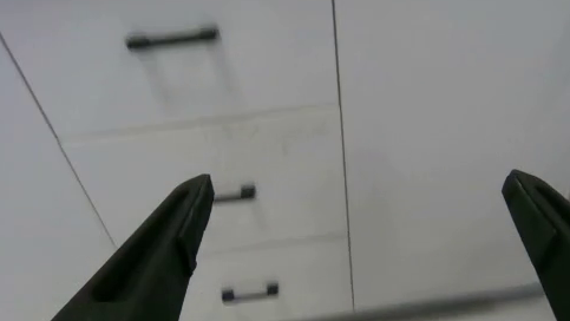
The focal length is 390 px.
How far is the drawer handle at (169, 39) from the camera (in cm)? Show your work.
Actual span: about 10.1 cm
Endpoints: (126, 44), (218, 34)
Span in pixels = sqrt((218 - 126)^2 + (44 - 34)^2) = 93 px
Depth = focal length * actual span / span in pixels = 390 * 10.1 / 93 = 42.4 cm
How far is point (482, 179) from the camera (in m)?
0.622
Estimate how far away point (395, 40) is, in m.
0.478
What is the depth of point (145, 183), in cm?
54.8
